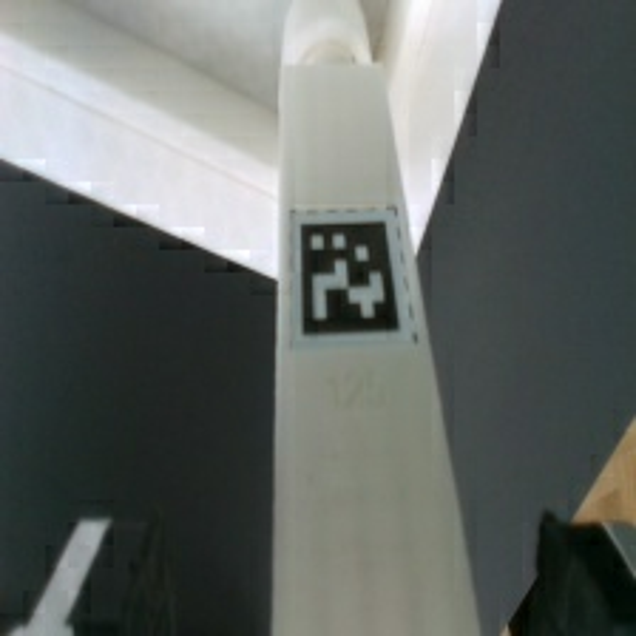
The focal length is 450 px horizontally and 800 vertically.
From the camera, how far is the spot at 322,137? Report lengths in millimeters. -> ~120 millimeters.
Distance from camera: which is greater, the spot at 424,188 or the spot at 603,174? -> The spot at 603,174.
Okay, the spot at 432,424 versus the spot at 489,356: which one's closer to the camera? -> The spot at 432,424.
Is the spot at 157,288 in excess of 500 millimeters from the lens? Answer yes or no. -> No.
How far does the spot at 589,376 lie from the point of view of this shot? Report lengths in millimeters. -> ~250 millimeters.
